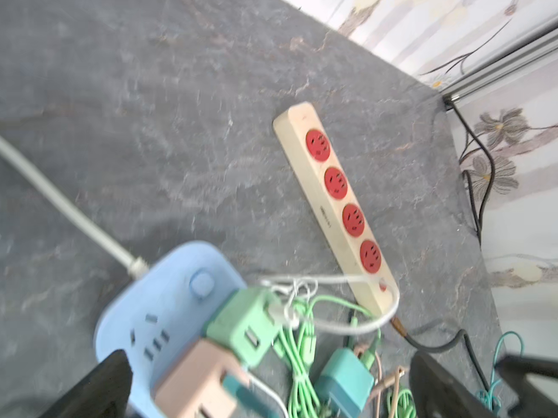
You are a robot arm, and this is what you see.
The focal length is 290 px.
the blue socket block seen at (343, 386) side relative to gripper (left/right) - right
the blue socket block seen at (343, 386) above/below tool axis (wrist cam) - 161 millimeters down
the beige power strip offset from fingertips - 28 millimeters right; 20 millimeters up; 249 millimeters forward
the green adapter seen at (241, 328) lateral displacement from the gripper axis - 18 millimeters left
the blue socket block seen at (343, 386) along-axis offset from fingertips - 96 millimeters
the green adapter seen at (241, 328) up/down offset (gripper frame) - 44 millimeters down
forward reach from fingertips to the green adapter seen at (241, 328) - 54 millimeters
